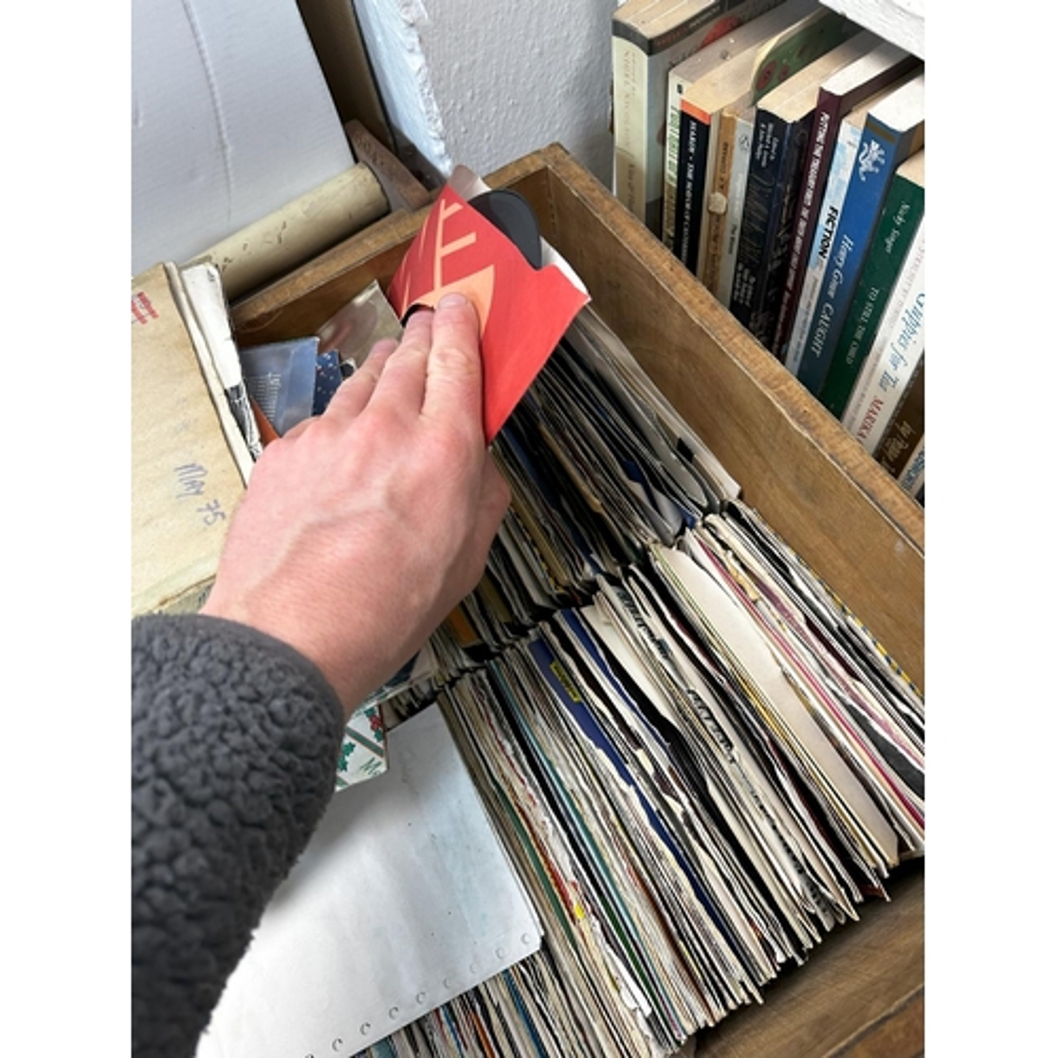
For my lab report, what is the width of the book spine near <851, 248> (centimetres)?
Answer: 2.1 cm.
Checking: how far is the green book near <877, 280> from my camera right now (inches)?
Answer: 32.4 in.
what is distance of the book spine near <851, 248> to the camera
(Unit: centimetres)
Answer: 82.4 cm.
